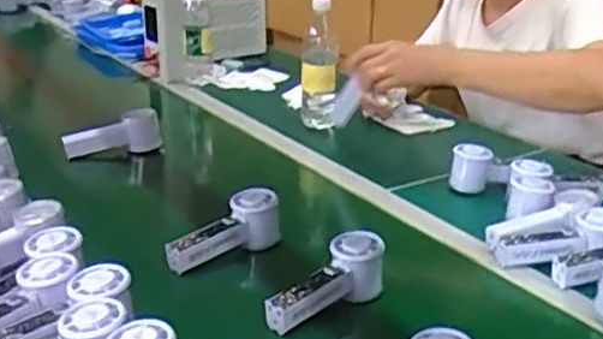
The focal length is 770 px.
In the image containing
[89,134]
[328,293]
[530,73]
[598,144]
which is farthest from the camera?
[598,144]

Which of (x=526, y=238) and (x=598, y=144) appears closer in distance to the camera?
(x=526, y=238)

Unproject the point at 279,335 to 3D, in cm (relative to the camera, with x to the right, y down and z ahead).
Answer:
(-2.2, 16.7, 76.7)

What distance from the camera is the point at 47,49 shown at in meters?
2.700

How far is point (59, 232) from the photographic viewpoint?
0.800 m

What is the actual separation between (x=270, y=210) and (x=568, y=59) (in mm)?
485

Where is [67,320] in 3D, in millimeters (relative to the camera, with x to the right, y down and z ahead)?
(-200, 129, 662)

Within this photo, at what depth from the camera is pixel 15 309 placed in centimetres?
71.6

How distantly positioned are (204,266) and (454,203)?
1.408 ft

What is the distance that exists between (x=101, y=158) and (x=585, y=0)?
0.822 metres

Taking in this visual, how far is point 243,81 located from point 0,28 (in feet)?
3.764

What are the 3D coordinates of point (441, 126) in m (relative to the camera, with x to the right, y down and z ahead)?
(0.264, -0.080, 1.434)

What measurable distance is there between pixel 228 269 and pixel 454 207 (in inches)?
15.59

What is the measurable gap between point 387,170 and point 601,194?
1.351 ft

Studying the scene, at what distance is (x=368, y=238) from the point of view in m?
0.832

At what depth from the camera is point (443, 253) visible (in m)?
1.351

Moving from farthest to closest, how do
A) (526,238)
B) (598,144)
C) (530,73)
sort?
(598,144) → (530,73) → (526,238)

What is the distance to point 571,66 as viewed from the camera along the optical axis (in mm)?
1074

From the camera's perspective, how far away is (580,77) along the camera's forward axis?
1.071 m

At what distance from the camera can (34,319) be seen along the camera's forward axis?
70.2 centimetres

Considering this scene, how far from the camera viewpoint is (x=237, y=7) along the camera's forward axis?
181.0 centimetres

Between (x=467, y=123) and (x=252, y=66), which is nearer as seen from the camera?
(x=467, y=123)

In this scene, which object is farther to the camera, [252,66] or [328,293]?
[252,66]
